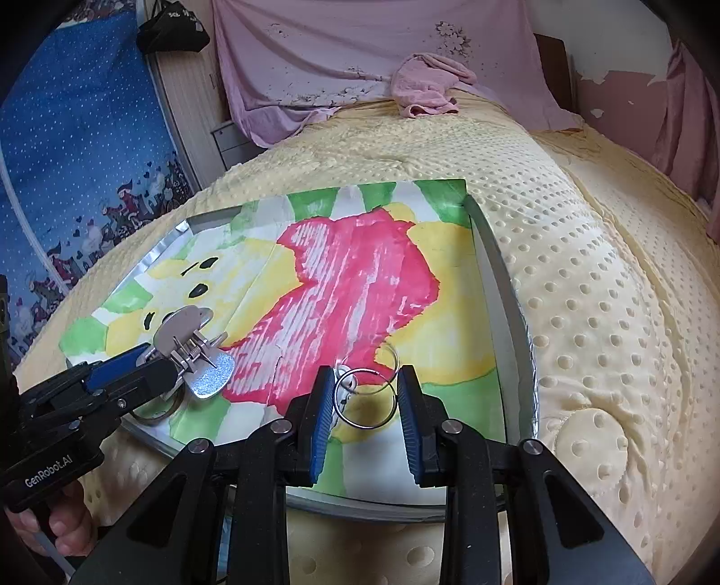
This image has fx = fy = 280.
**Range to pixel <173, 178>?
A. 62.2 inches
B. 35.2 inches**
B

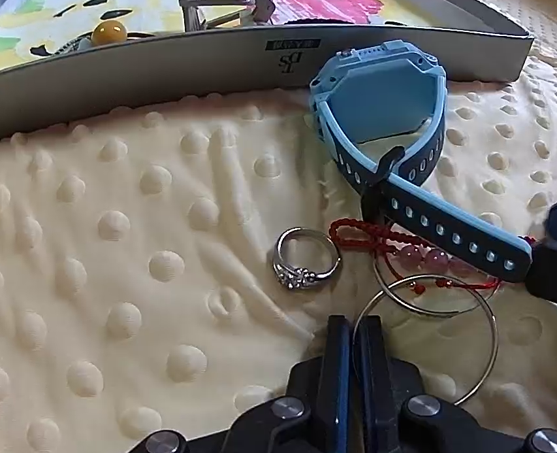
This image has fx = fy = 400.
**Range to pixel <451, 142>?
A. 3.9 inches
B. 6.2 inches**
B

